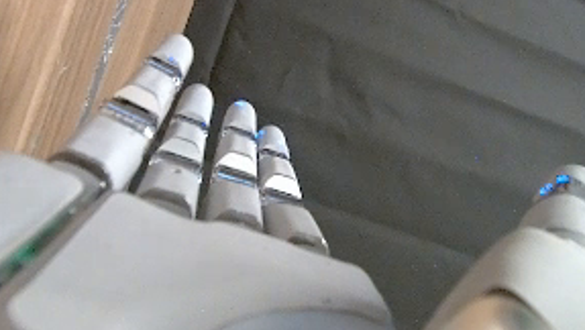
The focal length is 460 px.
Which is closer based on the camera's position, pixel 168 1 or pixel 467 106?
pixel 168 1

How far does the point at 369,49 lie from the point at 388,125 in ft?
0.320

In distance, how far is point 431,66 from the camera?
60.4cm

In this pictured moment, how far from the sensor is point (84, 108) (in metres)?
0.335

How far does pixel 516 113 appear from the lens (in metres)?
0.622

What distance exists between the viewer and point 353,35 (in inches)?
23.24

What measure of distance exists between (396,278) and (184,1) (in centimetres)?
44.0

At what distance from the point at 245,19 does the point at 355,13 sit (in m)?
0.145

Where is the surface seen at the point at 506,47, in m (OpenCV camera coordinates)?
(0.297, -0.151, 0.606)

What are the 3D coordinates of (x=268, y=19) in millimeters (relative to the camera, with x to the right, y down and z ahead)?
(-30, -177, 581)

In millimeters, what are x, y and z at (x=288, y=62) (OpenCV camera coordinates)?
(-4, -127, 592)

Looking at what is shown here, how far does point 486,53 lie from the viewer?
606 mm

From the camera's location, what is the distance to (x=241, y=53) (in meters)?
0.587

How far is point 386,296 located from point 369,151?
0.191m

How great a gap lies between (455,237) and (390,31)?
28.2cm

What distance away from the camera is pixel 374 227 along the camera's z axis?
0.637 meters

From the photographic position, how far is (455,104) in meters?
0.615

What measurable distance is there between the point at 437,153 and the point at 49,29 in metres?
0.509

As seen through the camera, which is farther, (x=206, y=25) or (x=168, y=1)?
(x=206, y=25)

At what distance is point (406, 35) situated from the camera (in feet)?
1.951
